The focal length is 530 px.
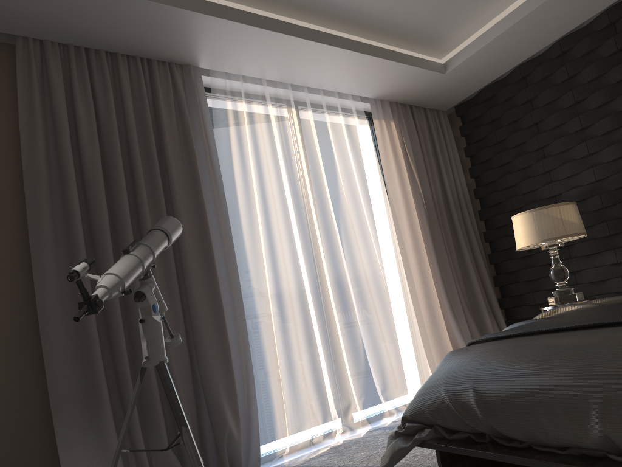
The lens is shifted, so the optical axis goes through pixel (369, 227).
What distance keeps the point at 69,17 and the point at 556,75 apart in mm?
3222

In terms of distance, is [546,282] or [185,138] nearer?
[185,138]

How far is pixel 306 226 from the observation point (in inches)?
145

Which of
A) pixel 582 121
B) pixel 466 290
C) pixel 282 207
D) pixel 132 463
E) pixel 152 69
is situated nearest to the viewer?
pixel 132 463

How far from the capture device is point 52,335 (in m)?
2.51

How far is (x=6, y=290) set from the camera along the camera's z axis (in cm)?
253

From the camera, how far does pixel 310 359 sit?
3462 mm

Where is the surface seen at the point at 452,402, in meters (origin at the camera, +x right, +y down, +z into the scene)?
(0.30, 0.63, 1.93)

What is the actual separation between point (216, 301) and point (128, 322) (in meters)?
0.46

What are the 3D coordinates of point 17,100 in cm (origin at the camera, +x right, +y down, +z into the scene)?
(-182, -66, 276)

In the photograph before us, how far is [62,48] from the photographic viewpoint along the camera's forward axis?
114 inches

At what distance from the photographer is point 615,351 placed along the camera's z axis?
4.91ft

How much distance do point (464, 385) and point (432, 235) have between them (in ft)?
8.60

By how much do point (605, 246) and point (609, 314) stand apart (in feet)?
7.24

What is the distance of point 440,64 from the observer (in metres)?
4.21

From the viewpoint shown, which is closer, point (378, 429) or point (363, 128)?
point (378, 429)

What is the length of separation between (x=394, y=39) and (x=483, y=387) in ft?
9.28

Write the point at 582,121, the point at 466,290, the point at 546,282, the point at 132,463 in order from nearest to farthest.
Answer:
the point at 132,463 < the point at 582,121 < the point at 546,282 < the point at 466,290

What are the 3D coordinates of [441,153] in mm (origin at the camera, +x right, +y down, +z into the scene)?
(662, -684, 4900)

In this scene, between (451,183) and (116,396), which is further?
(451,183)

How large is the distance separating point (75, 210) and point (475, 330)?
3026 millimetres

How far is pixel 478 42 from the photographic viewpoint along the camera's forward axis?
3910 mm

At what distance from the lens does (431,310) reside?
4.22m
